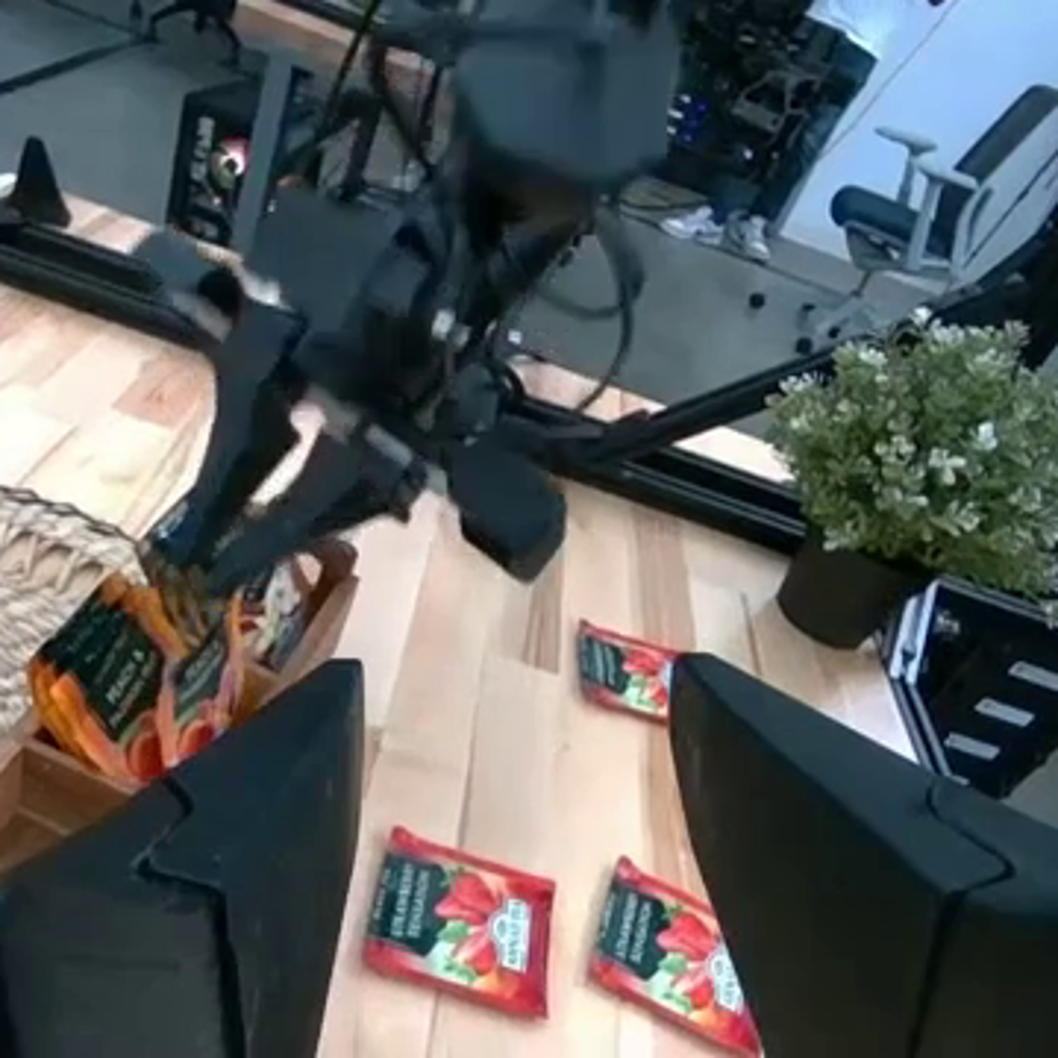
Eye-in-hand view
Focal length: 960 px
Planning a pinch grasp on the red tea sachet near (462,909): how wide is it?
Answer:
7.3 centimeters
